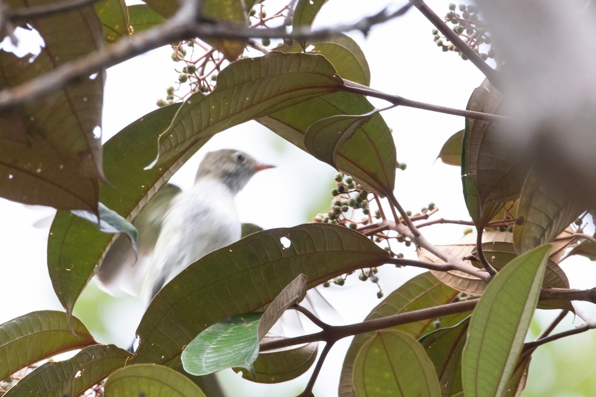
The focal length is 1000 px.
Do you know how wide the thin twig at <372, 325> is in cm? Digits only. 0.4
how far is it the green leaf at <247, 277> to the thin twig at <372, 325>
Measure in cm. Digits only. 5.2
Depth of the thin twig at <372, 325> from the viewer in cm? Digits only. 38.8
